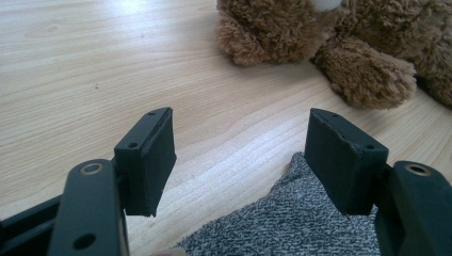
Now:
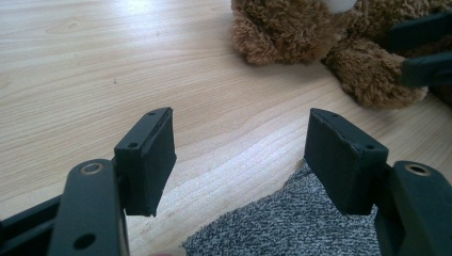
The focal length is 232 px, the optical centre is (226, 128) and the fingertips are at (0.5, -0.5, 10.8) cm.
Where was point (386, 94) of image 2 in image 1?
[375, 94]
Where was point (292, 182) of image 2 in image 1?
[278, 188]
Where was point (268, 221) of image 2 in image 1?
[251, 230]
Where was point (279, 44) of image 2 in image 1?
[266, 44]
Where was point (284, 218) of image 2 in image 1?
[269, 226]
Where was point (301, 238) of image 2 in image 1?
[285, 247]
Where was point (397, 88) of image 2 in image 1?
[385, 88]
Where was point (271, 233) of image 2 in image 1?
[254, 242]
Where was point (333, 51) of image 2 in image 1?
[321, 50]
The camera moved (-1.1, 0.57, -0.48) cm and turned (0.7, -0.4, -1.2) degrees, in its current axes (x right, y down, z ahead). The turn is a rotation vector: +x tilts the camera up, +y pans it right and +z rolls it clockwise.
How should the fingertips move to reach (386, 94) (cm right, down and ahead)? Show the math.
Same point in image 1: (375, 94)
Lens distortion: small
Corrected for the turn = (375, 94) rotated by (-0.7, 0.4, 1.2) degrees = (378, 100)
Shift in x = 378 - 386 = -8 px, too small to triangulate
Estimated depth ≈ 20.7 cm
Right of the camera ≈ 14.5 cm
Down from the camera ≈ -3.0 cm
From the fingertips = (right, down, depth) - fingertips = (14.5, -3.0, 20.7) - (0.5, -0.5, 10.8) = (14.0, -2.5, 9.9) cm
Between the fingers? no
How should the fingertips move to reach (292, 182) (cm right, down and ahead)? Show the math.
Same point in image 1: (278, 188)
Lens distortion: small, but the point shifts too little to triangulate reliably
Estimated depth ≈ 16.3 cm
Right of the camera = (x - centre x) · depth / focal length = (292 - 226) · 16.3 / 232 = 4.6 cm
Down from the camera = (y - centre y) · depth / focal length = (182 - 128) · 16.3 / 232 = 3.8 cm
From the fingertips = (right, down, depth) - fingertips = (4.6, 3.8, 16.3) - (0.5, -0.5, 10.8) = (4.1, 4.3, 5.5) cm
Between the fingers? no
